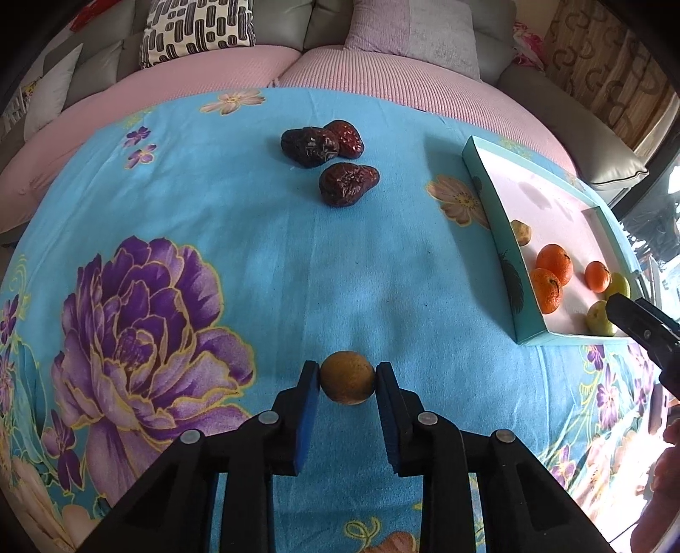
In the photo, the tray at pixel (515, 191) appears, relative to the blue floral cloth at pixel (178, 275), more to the right.
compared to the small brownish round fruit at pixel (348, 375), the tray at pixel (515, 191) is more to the right in this shot.
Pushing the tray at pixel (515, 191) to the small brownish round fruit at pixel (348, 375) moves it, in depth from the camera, closer
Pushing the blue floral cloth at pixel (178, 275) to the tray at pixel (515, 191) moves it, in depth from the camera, farther
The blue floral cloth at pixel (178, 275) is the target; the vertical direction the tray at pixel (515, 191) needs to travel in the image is down.
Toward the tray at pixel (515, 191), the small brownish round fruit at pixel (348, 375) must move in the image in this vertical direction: up.
